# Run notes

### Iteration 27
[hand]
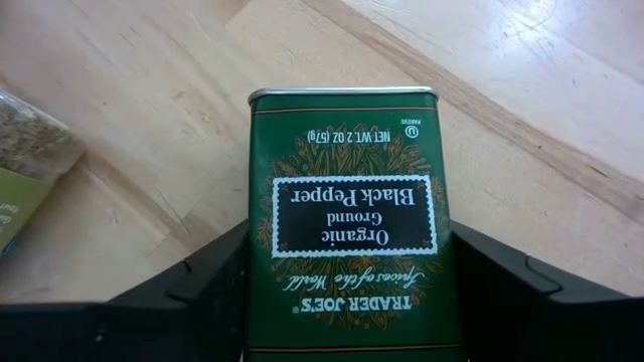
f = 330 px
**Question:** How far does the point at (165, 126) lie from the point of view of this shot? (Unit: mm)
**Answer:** 132 millimeters

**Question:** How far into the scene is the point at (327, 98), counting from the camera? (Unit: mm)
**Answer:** 96 millimeters

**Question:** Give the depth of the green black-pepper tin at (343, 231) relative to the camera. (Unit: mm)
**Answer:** 86 millimeters

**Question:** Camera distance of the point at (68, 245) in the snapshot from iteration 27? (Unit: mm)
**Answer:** 120 millimeters

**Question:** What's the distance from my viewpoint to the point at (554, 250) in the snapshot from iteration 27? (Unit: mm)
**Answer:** 116 millimeters


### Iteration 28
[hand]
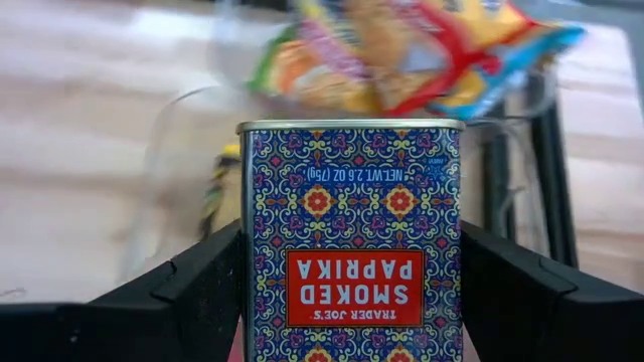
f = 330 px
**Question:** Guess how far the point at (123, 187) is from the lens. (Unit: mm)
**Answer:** 313 millimeters

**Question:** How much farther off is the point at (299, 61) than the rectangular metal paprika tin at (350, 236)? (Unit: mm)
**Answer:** 166 millimeters

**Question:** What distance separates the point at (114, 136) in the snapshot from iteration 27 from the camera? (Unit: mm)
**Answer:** 131 millimeters

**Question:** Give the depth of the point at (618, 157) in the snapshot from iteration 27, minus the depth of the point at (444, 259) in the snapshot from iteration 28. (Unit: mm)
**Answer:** 36 millimeters

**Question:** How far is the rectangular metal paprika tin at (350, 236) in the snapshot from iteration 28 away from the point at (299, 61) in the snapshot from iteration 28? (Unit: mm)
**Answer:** 199 millimeters

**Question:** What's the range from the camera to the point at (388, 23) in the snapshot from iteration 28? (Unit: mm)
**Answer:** 239 millimeters

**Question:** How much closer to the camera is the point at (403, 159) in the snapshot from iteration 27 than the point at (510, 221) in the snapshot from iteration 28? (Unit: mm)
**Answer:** 215 millimeters

